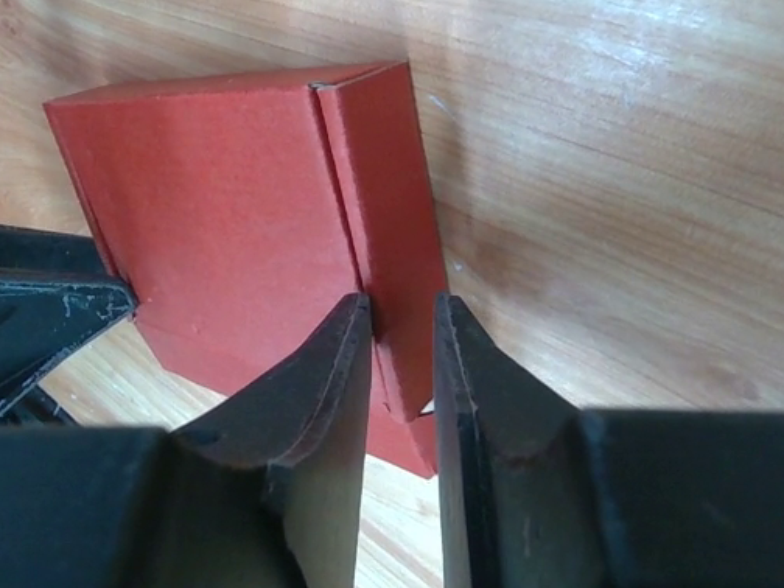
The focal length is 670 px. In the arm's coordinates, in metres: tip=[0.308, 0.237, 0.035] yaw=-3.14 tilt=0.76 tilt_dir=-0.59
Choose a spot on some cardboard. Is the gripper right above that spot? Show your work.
Cardboard: at (249, 175)
Where the gripper would land: (388, 300)
Gap right in the image ≈ -0.034 m
Gap up in the image ≈ 0.025 m
Image right, in the arm's axes = (cos(yaw), sin(yaw)) = (cos(-3.14), sin(-3.14)) = (-1.000, -0.002)
Image up, in the arm's axes = (-sin(yaw), cos(yaw)) = (0.002, -1.000)
Move = gap right × image right + gap up × image up = -0.034 × (-1.000, -0.002) + 0.025 × (0.002, -1.000) = (0.034, -0.025) m
Target = tip + move = (0.308, 0.237) + (0.034, -0.025) = (0.342, 0.212) m
Distance to move = √(0.034² + (-0.025)²) = 0.042 m
Lined up (within 0.02 m)? 0.042 ≥ 0.02, so no
